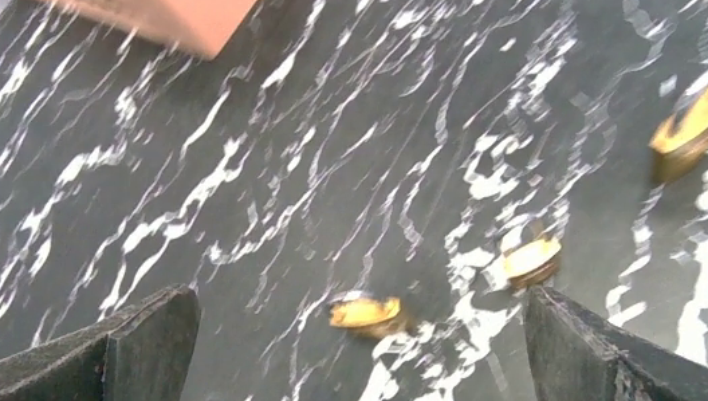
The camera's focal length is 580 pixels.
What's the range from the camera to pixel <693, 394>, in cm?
7.3
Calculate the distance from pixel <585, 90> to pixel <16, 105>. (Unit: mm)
498
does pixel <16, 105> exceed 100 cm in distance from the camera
no
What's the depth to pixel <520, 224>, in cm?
32.3
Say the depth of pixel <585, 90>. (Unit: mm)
344
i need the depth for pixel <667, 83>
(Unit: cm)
32.6
